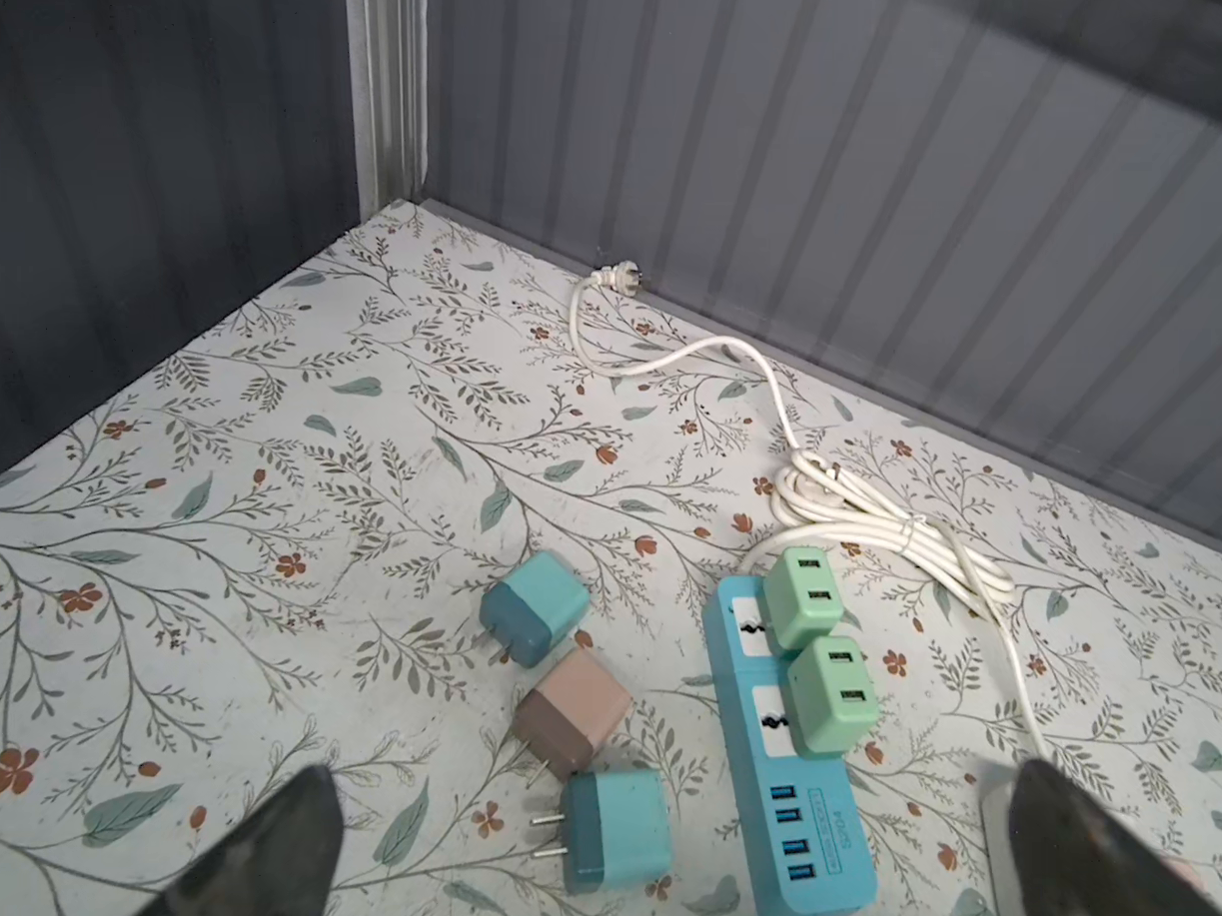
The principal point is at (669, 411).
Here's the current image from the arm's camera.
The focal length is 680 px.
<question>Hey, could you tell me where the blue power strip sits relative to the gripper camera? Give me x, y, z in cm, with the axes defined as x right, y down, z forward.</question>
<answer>[6.1, 18.7, 30.7]</answer>
